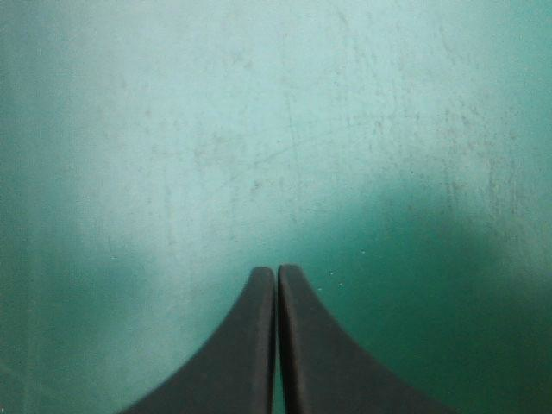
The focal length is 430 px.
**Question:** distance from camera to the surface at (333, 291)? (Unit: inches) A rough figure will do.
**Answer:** It's about 12 inches away.

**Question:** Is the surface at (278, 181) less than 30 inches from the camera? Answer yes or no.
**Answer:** yes

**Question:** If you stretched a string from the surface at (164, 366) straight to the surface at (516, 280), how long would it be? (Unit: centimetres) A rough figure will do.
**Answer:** Roughly 29 centimetres in a straight line.

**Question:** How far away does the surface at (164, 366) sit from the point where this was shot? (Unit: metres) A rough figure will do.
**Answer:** It's about 0.24 metres away.

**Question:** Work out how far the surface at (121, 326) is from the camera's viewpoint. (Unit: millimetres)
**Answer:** Somewhere near 237 millimetres.

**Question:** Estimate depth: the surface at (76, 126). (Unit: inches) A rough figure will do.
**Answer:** 9 inches, roughly.

